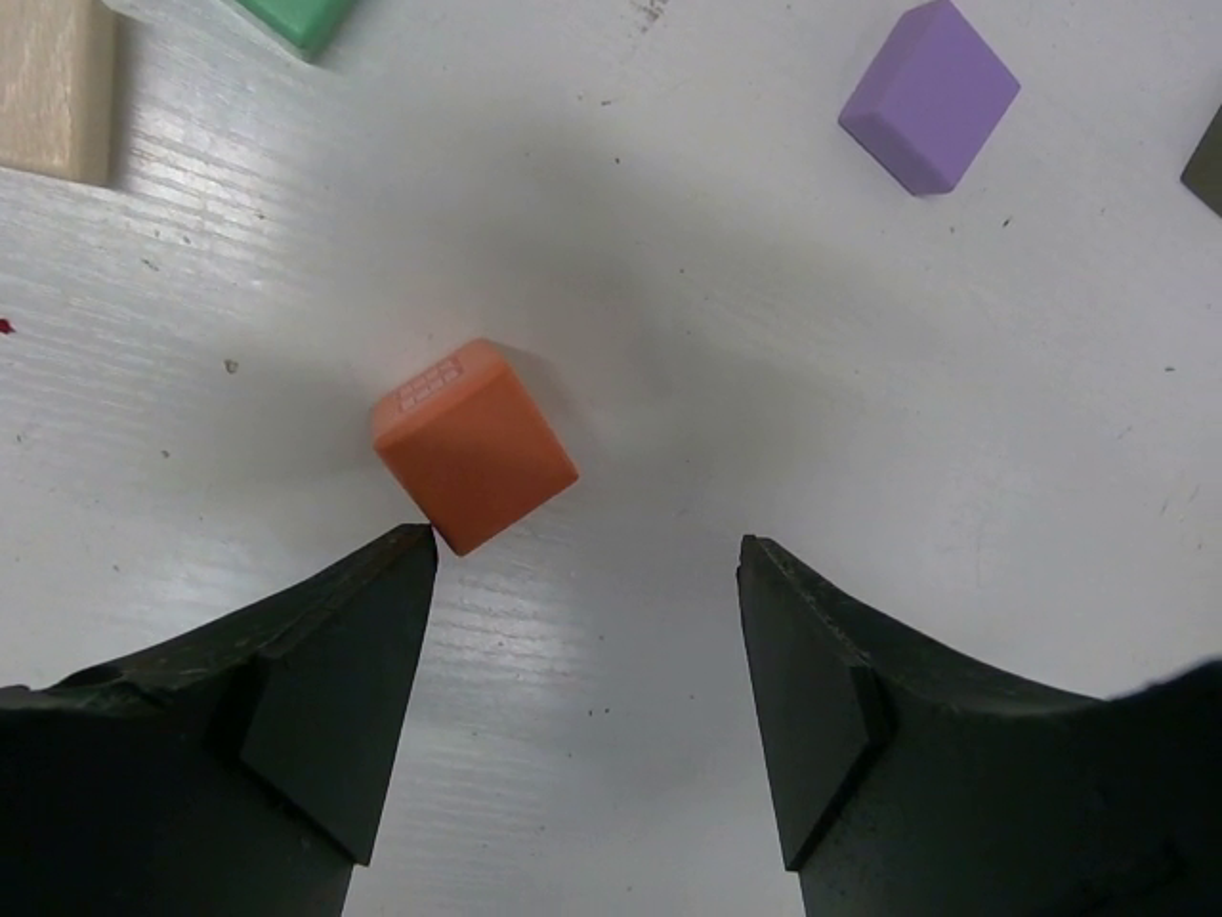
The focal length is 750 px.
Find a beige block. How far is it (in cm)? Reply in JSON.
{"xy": [58, 42], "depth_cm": 11.8}
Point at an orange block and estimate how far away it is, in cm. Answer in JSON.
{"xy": [464, 438], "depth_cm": 13.9}
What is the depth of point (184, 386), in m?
0.150
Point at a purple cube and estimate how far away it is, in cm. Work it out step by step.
Pixel: (936, 90)
Endpoints: (875, 60), (988, 135)
Apparent size = √((988 − 875)² + (135 − 60)²) = 136 px
Actual size ≈ 3.2 cm
Depth = focal length × actual size ÷ apparent size = 750 × 3.2 ÷ 136 = 17.6 cm
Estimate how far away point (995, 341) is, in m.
0.210
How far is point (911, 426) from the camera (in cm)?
21.0
